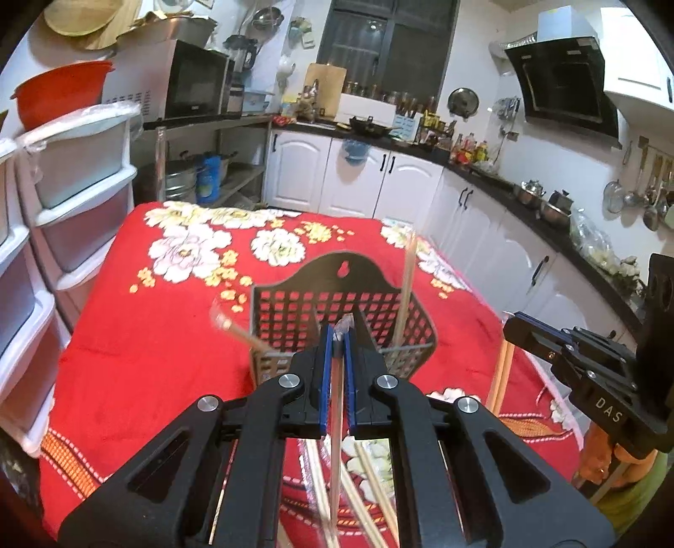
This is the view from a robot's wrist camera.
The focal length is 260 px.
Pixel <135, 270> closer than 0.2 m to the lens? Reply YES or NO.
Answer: NO
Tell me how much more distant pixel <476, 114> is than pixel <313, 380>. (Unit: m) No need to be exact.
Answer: 1.73 m
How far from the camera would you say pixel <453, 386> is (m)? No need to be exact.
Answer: 0.32 m
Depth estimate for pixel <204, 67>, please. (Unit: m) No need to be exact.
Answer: 0.60 m
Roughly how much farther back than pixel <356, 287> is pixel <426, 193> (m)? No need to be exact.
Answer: 1.51 m
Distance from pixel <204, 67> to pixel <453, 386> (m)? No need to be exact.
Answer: 1.09 m
